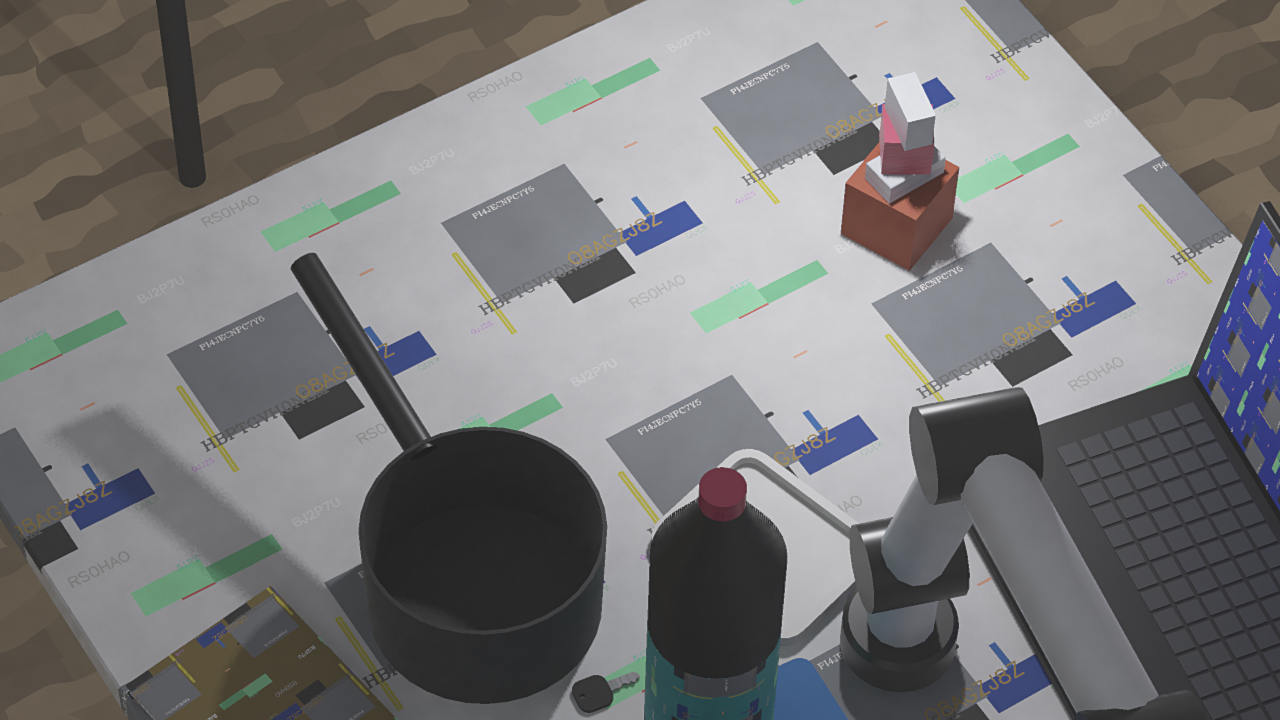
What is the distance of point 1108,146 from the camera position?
2904 millimetres

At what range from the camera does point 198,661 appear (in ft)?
8.547

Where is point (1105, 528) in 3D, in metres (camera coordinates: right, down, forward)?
(0.331, 0.120, 2.682)

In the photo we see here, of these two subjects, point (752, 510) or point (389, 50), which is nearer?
point (752, 510)

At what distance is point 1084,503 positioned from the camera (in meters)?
2.694

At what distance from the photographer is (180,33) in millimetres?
3706

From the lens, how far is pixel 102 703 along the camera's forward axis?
3535 millimetres

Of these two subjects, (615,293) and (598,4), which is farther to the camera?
(598,4)

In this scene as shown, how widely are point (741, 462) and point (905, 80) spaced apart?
0.303 metres

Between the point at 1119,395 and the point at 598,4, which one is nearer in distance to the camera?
the point at 1119,395

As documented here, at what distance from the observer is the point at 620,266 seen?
282.7cm

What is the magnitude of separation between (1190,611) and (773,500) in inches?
12.04

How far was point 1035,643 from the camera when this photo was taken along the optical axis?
2626 millimetres

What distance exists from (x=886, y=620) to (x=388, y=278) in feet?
1.620

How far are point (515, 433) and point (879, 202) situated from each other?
0.356 metres

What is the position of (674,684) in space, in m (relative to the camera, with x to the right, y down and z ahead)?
(0.023, 0.212, 2.458)

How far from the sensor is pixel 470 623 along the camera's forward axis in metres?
2.635
